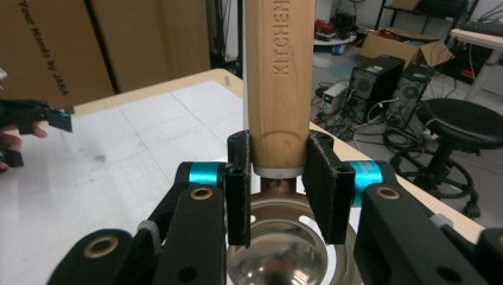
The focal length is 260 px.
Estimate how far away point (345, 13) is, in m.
3.205
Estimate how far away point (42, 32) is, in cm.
153.0
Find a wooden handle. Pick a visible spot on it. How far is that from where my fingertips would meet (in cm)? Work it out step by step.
Where the fingertips would meet: pixel (271, 157), depth ≈ 11.2 cm
Wooden handle: pixel (280, 19), depth ≈ 8.8 cm
Forward = object depth − fingertip depth = 8.8 − 11.2 = -2.4 cm
Right of the fingertips ≈ 0.1 cm
Down from the fingertips ≈ -4.8 cm
Total distance = √(forward² + right² + down²) = √((-2.4)² + 0.1² + (-4.8)²) = 5.4 cm
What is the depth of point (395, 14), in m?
2.898
